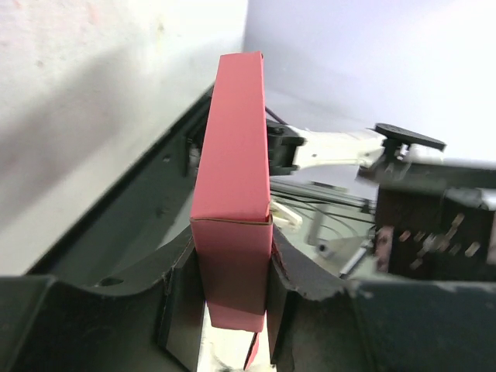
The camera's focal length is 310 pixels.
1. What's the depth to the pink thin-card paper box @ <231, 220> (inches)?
3.7 in
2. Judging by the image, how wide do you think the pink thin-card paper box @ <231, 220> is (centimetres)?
2.5 cm
